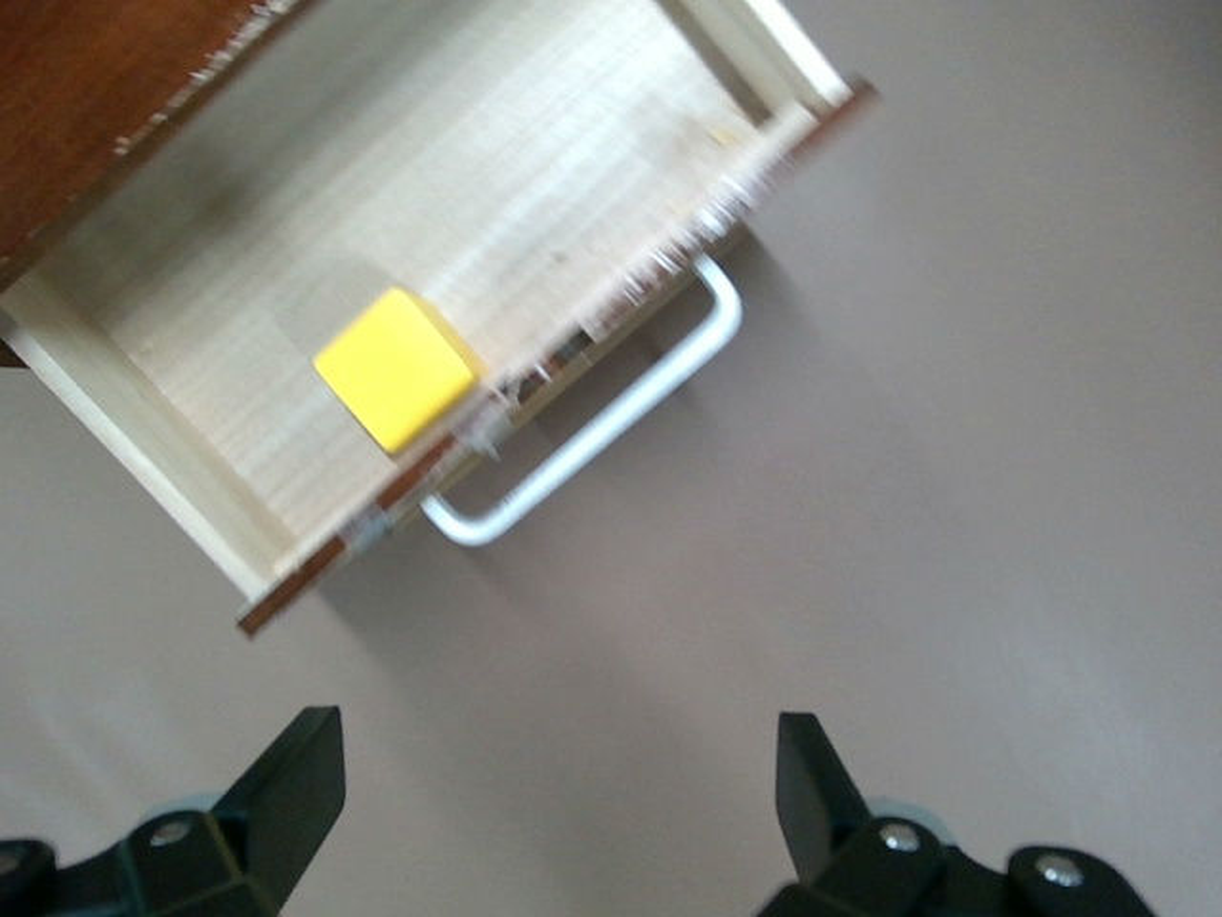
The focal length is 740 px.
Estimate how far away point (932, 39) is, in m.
0.45
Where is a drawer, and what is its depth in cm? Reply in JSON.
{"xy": [527, 163], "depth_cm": 34.6}
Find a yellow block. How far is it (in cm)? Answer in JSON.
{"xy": [401, 367], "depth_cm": 30.4}
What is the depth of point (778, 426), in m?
0.47
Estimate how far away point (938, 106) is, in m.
0.45
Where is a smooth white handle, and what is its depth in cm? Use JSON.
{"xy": [715, 333], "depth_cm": 31.5}
